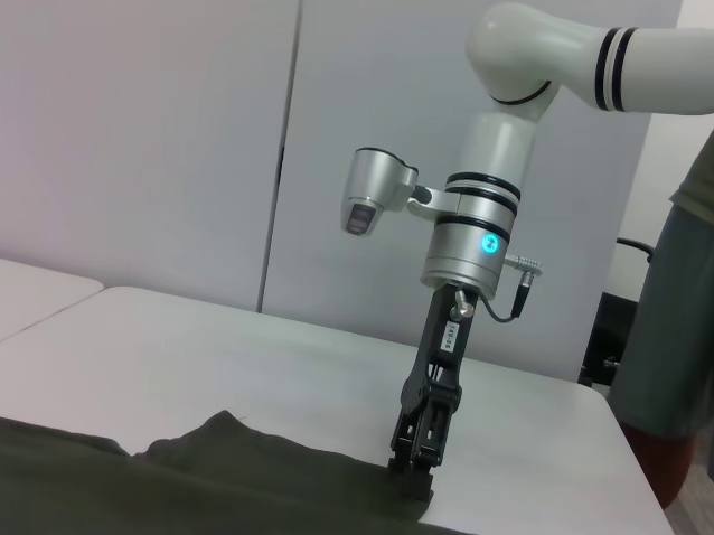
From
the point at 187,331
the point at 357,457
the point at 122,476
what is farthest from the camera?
the point at 187,331

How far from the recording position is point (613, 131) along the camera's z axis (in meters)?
0.747

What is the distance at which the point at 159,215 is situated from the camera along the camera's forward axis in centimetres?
82.1

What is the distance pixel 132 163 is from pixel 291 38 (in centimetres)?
23.9

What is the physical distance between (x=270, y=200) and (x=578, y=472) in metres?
0.441

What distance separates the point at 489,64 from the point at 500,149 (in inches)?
2.43

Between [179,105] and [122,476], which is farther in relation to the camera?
[179,105]

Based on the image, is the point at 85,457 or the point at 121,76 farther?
the point at 121,76

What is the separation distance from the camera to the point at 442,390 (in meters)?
0.465

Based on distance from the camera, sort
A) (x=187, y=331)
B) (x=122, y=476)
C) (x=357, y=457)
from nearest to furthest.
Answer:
(x=122, y=476), (x=357, y=457), (x=187, y=331)

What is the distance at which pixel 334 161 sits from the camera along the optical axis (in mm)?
782

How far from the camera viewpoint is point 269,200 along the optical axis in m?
0.801

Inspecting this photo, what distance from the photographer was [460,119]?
0.757 meters

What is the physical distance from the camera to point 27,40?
0.790 metres

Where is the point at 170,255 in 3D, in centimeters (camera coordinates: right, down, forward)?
(-22.7, -1.4, 83.2)

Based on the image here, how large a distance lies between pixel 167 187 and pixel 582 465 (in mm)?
542

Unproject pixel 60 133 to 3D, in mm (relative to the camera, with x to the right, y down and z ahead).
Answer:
(-350, -158, 812)

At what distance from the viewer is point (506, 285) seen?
79.7cm

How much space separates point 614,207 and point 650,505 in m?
0.339

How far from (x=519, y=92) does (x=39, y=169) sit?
0.593 metres

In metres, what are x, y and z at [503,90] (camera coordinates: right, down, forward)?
(0.109, -0.133, 0.514)

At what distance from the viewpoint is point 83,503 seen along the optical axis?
1.378 feet

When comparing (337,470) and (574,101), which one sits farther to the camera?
(574,101)
